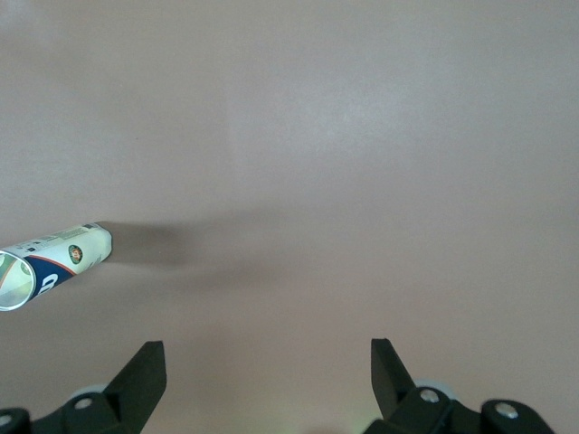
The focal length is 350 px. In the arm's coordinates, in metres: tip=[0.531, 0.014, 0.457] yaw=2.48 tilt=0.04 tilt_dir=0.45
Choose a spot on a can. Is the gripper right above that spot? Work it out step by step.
Can: at (57, 260)
Spot straight below the gripper: (287, 212)
Error right in the picture ≈ -0.309 m
Error up in the picture ≈ -0.041 m
Picture right, in the arm's axes = (cos(yaw), sin(yaw)) = (cos(2.48), sin(2.48)) = (-0.789, 0.614)
Picture up, in the arm's axes = (-sin(yaw), cos(yaw)) = (-0.614, -0.789)
Move = error right × picture right + error up × picture up = -0.309 × (-0.789, 0.614) + (-0.041) × (-0.614, -0.789) = (0.269, -0.157) m
Target = tip + move = (0.531, 0.014) + (0.269, -0.157) = (0.800, -0.143) m
Distance to move = √(0.269² + (-0.157)²) = 0.311 m
Lined up (within 0.02 m)? 0.311 ≥ 0.02, so no
